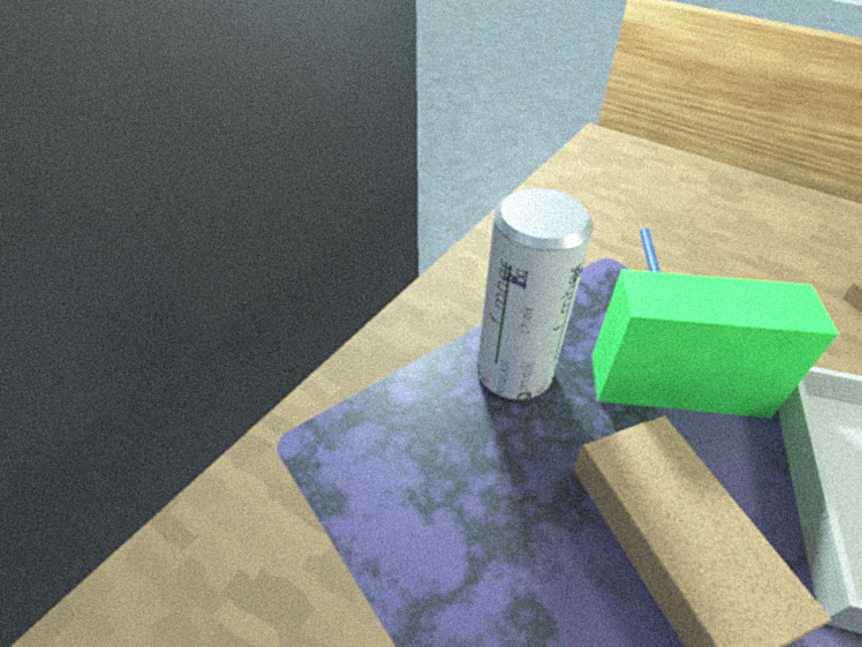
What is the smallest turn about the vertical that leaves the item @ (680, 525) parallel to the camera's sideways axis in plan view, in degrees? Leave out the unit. 69
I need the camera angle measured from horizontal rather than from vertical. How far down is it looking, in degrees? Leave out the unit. 46
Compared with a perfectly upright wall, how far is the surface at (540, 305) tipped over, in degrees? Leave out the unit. 0
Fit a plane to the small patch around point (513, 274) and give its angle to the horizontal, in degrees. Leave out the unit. 90
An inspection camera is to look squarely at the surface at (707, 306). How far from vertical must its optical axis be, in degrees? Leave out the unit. 0
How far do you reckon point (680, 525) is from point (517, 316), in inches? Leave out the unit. 5
